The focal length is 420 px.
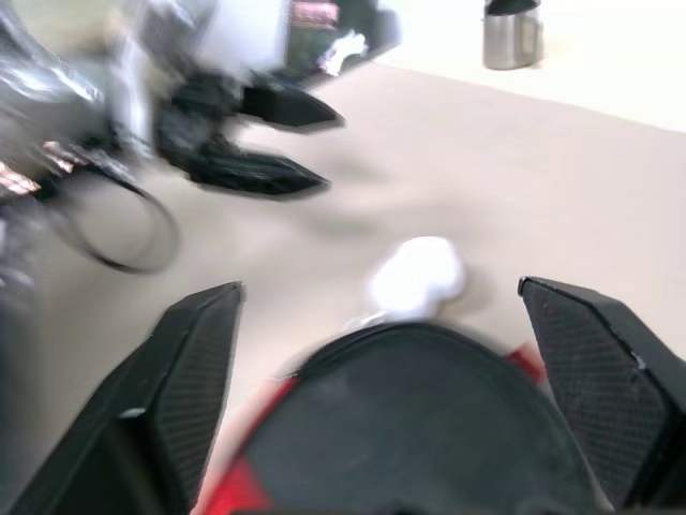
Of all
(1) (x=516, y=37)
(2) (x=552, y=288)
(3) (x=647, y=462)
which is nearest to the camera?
(3) (x=647, y=462)

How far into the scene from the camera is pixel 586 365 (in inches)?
3.04

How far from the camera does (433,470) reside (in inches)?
8.08

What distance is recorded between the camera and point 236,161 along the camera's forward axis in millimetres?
246

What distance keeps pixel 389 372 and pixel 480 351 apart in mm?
54

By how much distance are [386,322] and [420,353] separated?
0.033 meters

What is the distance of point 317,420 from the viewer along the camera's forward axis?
23.8 centimetres

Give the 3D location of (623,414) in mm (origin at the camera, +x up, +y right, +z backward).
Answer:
(-25, 46, -68)

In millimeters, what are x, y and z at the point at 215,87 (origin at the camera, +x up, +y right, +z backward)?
(104, -74, -258)

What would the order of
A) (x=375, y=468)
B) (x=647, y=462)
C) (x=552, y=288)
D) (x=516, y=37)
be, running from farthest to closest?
1. (x=516, y=37)
2. (x=375, y=468)
3. (x=552, y=288)
4. (x=647, y=462)

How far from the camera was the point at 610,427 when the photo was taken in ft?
0.233

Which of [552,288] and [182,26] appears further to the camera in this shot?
[182,26]

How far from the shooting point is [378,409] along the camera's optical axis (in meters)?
0.233

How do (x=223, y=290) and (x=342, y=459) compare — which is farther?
(x=342, y=459)

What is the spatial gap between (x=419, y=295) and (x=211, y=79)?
0.187m

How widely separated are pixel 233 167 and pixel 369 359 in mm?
138

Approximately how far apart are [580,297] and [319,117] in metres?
0.242

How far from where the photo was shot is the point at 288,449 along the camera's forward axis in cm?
23.2

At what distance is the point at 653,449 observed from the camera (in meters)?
0.062

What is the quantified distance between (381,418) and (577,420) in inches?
6.31

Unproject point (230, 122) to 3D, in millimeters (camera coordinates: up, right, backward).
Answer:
(86, -68, -269)

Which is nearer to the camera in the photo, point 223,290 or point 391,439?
point 223,290

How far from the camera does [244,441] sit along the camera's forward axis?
0.242 meters
